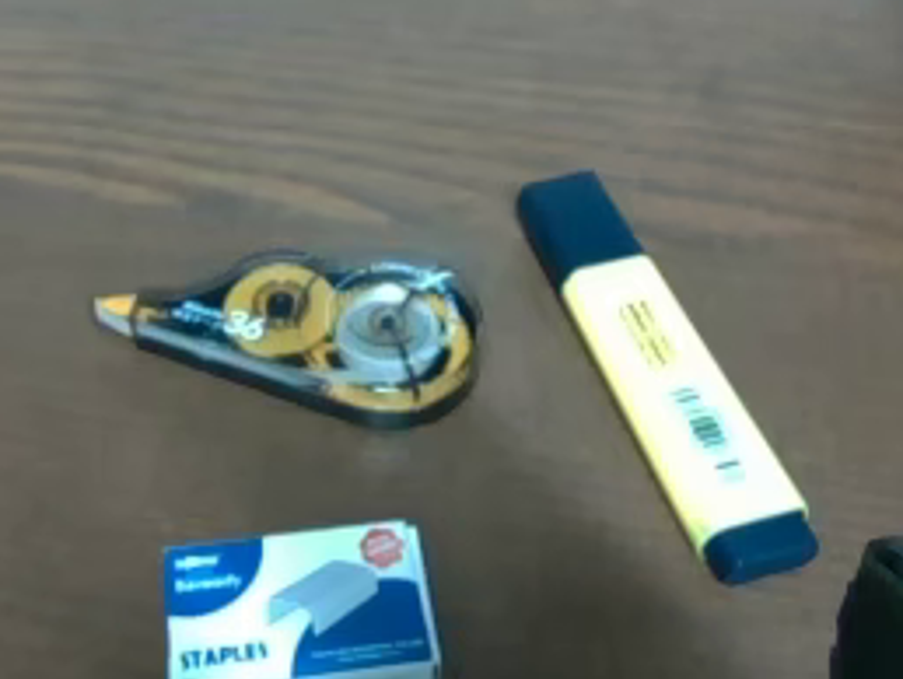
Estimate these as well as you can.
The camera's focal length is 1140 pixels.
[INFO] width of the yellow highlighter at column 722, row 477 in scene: 25 millimetres
